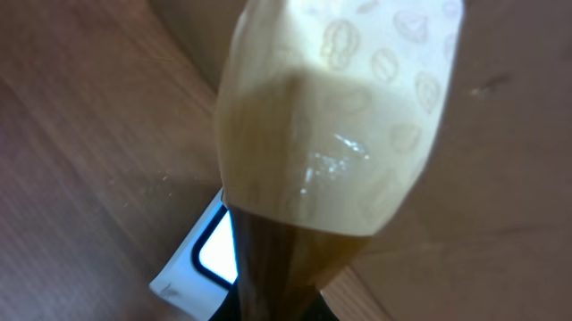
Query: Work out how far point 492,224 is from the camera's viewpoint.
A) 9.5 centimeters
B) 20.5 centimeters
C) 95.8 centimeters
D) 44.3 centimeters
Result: B
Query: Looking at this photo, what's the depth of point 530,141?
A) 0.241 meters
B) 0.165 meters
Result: B
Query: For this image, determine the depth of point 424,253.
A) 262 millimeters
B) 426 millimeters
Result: A
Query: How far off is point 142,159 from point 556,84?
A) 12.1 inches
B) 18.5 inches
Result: A
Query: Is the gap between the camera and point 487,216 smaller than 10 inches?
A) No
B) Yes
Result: B
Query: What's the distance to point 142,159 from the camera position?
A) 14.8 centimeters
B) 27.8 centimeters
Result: B
